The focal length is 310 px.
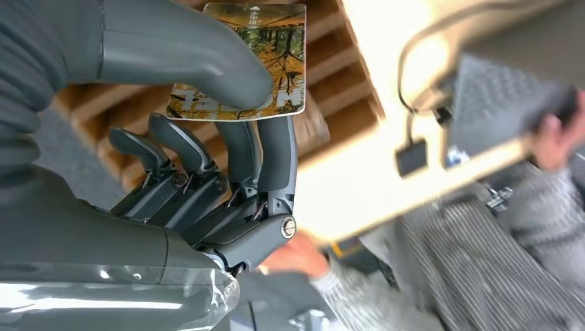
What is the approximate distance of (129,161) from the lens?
0.909 ft
